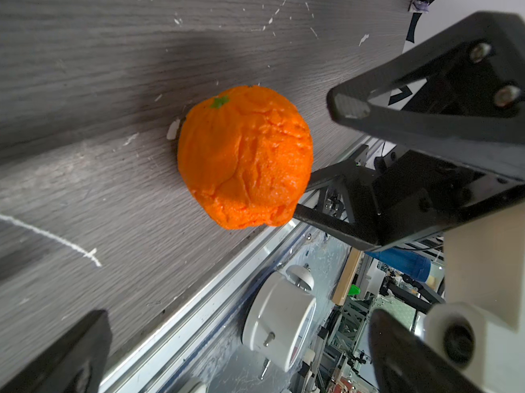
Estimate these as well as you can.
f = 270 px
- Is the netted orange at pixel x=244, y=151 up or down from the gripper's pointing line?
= up
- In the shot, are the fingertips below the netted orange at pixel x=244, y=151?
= Yes.
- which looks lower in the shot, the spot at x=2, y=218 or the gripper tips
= The gripper tips.
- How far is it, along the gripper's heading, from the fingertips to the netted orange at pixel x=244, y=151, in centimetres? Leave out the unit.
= 4.3
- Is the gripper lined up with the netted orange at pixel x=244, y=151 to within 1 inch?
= No.
